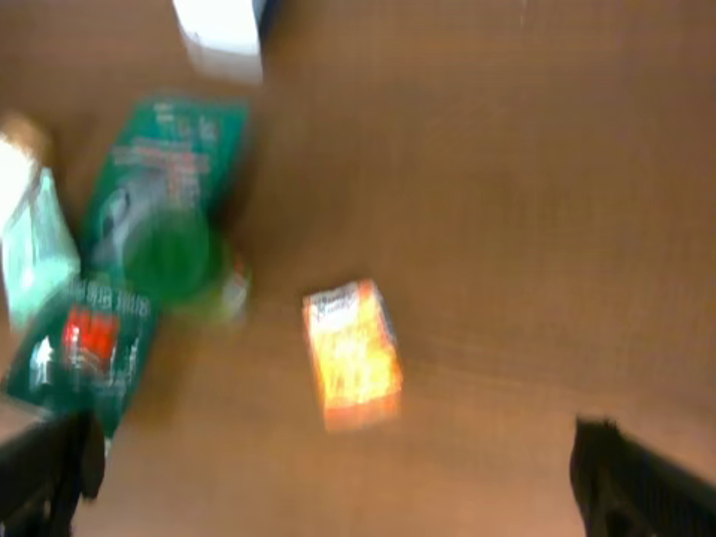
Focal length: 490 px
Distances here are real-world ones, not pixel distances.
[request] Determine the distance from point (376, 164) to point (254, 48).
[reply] 0.17 metres
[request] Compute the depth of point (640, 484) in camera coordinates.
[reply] 0.08 metres
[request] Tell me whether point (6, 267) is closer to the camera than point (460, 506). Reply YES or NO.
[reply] NO
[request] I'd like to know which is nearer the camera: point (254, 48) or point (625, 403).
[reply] Point (625, 403)
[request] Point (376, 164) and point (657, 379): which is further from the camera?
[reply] Point (376, 164)
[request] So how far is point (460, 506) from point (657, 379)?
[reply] 0.15 metres
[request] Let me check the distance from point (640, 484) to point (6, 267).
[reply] 0.49 metres
